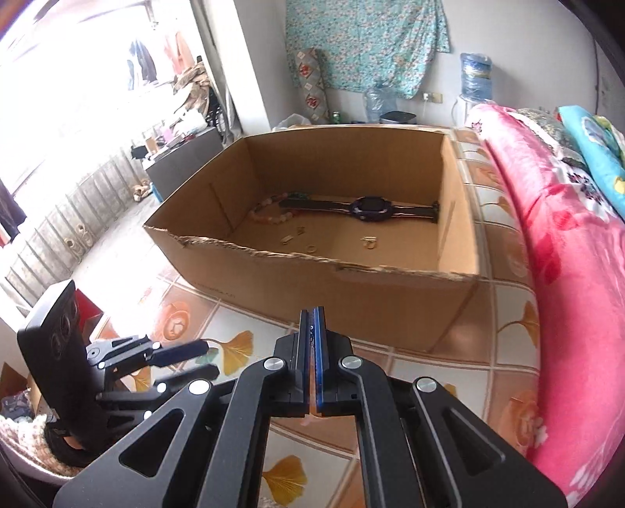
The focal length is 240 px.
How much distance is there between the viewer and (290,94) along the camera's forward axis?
1755mm

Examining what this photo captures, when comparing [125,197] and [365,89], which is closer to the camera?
[365,89]

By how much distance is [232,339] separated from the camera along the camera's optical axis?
23.9cm

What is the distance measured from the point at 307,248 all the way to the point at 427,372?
20.2 cm

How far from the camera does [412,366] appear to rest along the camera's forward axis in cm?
18.3

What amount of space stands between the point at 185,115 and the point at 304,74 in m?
1.012

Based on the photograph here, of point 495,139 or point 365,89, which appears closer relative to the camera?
point 495,139

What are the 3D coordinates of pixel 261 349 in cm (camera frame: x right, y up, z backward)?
(-4.8, -9.0, -22.5)

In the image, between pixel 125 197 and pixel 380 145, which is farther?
pixel 125 197

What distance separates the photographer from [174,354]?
6.87 inches

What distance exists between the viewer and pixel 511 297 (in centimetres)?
19.0

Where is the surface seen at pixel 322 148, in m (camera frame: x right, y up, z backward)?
(0.018, 0.148, -0.298)

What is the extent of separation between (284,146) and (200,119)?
1.620 metres

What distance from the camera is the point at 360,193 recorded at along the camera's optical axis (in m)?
0.330

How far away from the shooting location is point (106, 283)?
1212 mm

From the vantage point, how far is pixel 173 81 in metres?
1.830

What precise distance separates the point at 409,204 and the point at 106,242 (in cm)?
234.3

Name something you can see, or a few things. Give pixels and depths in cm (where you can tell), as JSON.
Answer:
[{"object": "blue water bottle", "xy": [475, 76]}, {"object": "open cardboard box", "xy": [390, 297], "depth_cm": 14.3}, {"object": "turquoise flowered cloth", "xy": [363, 43]}, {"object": "pink floral blanket", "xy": [566, 273]}, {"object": "pale bead bracelet", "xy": [269, 213]}, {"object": "dark wristwatch", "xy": [368, 208], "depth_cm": 31.1}]
